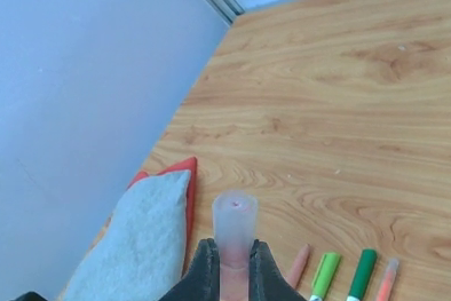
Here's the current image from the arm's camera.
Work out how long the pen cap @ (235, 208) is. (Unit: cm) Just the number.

2.4

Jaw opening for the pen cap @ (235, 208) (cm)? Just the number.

1.2

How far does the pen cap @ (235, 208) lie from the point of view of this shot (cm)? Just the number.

12.8

